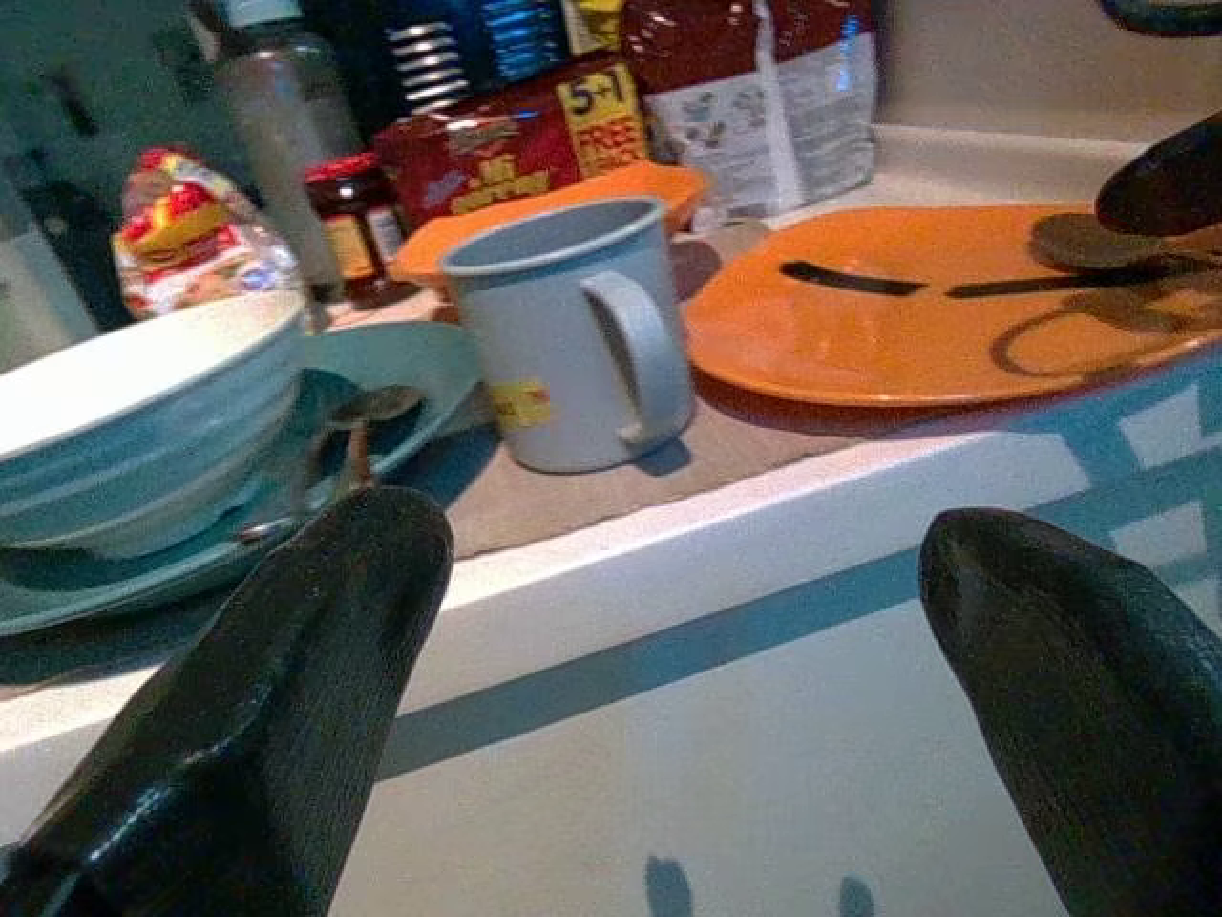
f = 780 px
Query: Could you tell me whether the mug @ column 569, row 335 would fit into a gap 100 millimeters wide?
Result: yep
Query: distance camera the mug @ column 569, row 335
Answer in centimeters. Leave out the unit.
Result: 24.5
